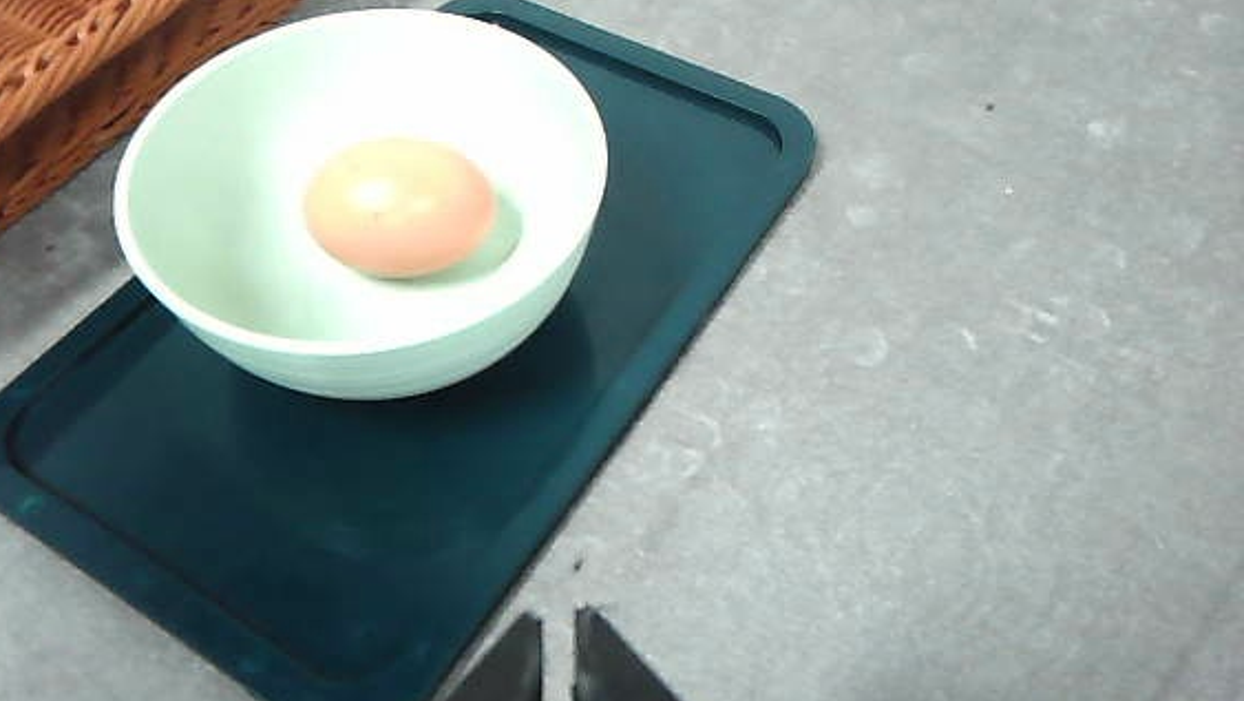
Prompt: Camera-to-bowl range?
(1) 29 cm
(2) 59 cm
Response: (1) 29 cm

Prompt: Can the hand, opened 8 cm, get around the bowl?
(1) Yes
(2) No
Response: (2) No

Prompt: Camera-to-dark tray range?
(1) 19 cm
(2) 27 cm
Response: (2) 27 cm

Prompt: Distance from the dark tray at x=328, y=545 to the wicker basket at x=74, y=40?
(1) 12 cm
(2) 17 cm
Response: (2) 17 cm

